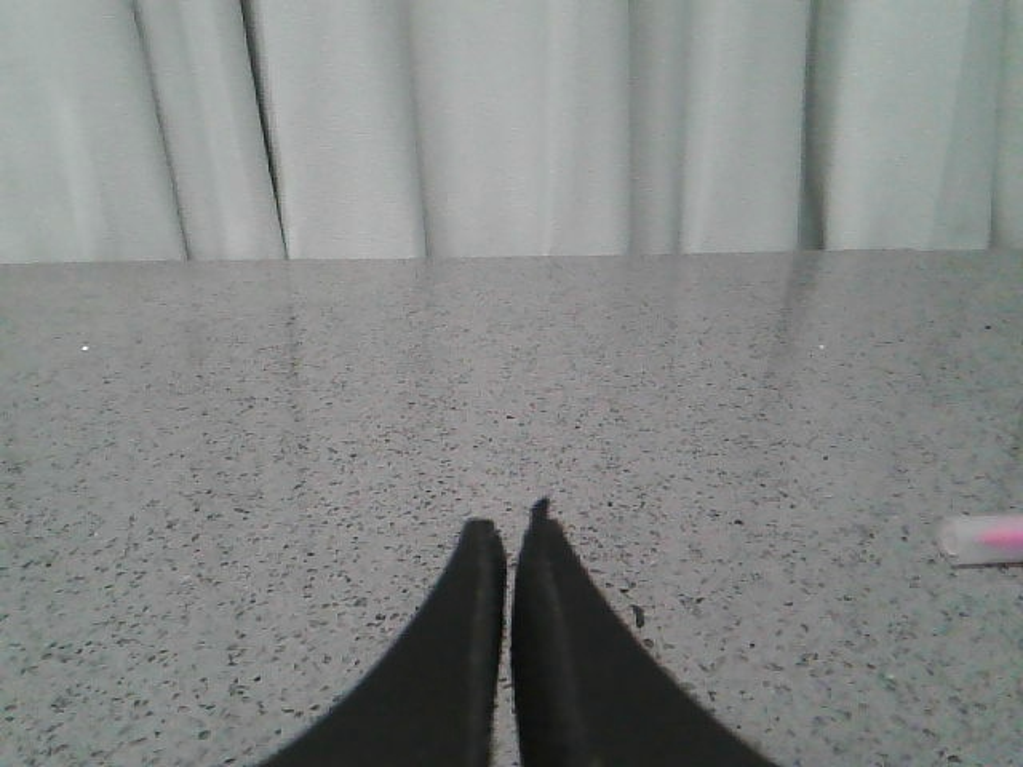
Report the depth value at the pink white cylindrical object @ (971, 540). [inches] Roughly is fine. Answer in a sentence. The camera is separated from the pink white cylindrical object @ (971, 540) by 10 inches.
